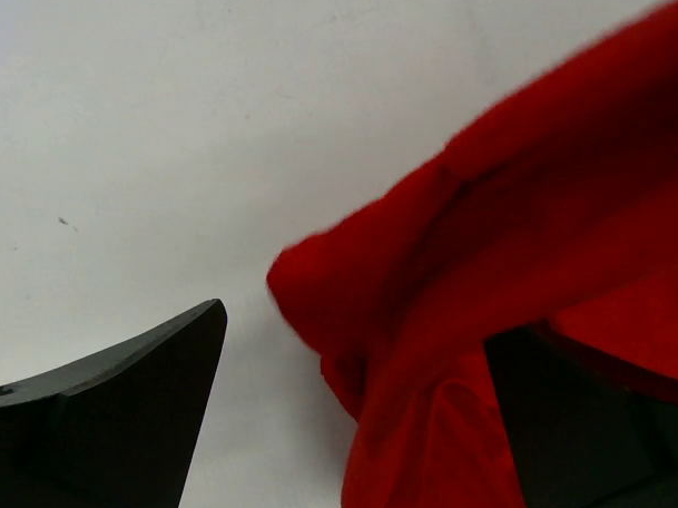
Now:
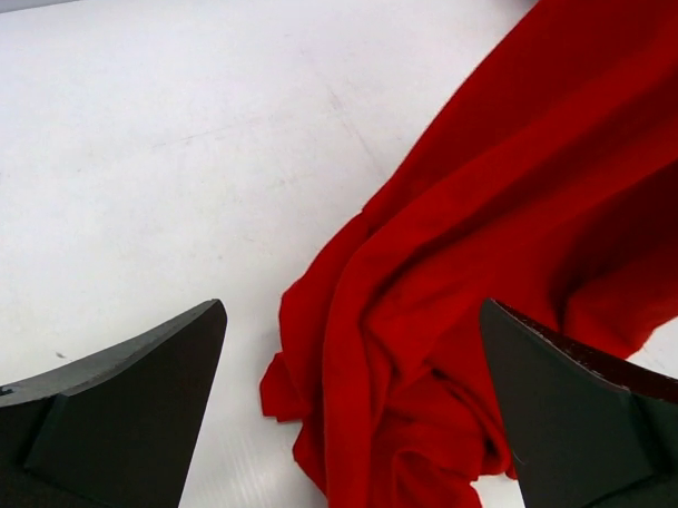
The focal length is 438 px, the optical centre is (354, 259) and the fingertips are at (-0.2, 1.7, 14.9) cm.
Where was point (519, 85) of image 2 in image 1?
out of view
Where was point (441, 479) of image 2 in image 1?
[488, 421]
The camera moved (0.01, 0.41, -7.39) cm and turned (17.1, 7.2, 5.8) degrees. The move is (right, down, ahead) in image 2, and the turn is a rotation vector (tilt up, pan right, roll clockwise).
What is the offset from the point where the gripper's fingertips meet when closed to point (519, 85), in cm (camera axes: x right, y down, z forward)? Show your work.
Same point in image 1: out of view, so can't triangulate
Depth by eye ~ 17.8 cm
Right of the camera ~ 6.8 cm
Down from the camera ~ -7.2 cm
Offset = (right, down, depth) - fingertips = (6.8, -7.2, 17.8) - (-0.2, 1.7, 14.9) = (7.0, -8.9, 2.9) cm
If I closed now, would that point be between the fingertips? no
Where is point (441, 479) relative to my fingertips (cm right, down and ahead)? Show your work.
Same point in image 1: (488, 421)
Lens distortion: small
Corrected for the turn = (488, 421) rotated by (-17.1, -7.2, -5.8) degrees = (472, 569)
Disparity in y = 569 - 479 = 90 px
Pixels from centre = 569 - 259 = 310 px
Depth = (focal length * move down - pixels from centre * move ahead) / disparity = (438 * 0.41 - 310 * (-7.39)) / 90 = (179.58 - (-2290.9)) / 90 = 2470.48 / 90 = 27.4 cm
Right of the camera = (x - centre x) * depth / focal length = (441 - 354) * 27.4 / 438 = 5.4 cm
Down from the camera = (y - centre y) * depth / focal length = (479 - 259) * 27.4 / 438 = 13.8 cm
Offset = (right, down, depth) - fingertips = (5.4, 13.8, 27.4) - (-0.2, 1.7, 14.9) = (5.6, 12.1, 12.5) cm
If I closed now, would that point be between the fingertips? no
